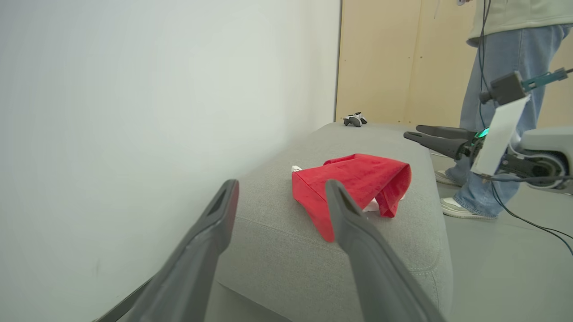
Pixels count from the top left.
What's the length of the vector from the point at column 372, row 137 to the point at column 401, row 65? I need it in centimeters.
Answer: 125.0cm
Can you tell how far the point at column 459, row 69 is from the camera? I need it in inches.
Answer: 63.8in
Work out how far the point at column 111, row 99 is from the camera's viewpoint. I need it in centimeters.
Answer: 51.3cm
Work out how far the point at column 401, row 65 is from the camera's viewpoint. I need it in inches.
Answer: 70.0in
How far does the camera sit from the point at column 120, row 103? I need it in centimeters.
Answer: 53.2cm
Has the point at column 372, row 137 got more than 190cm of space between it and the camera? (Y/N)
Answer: N
